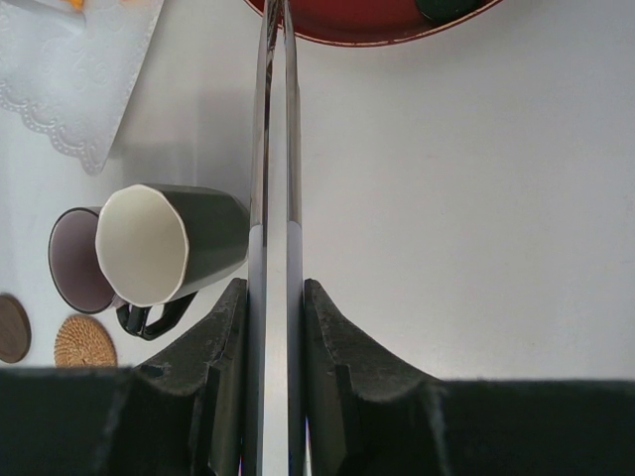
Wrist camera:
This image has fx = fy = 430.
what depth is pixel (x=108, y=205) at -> approximately 11.3 inches
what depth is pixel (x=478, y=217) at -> approximately 12.0 inches
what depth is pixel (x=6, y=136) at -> approximately 19.3 inches
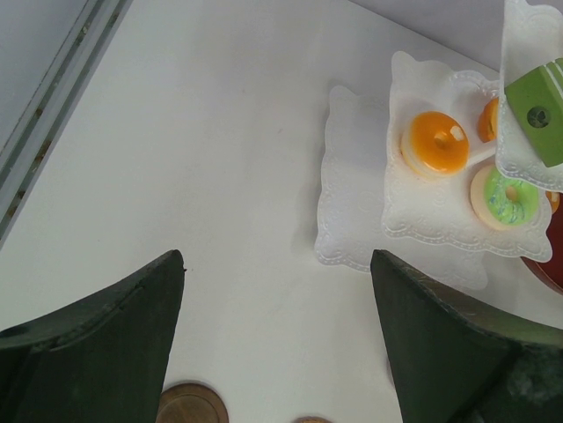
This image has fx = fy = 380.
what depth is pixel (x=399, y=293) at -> approximately 4.5 inches
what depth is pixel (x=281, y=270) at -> approximately 18.2 inches
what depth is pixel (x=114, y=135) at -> approximately 17.7 inches
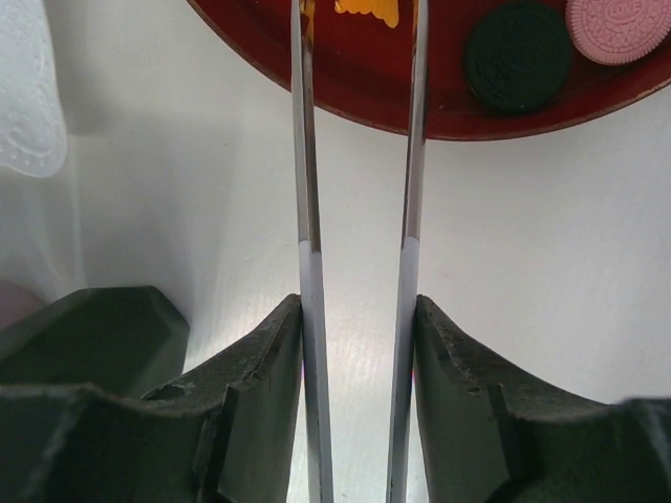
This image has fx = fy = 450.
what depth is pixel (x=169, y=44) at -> approximately 8.8 inches
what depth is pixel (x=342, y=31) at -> approximately 8.2 inches
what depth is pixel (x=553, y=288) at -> approximately 9.3 inches
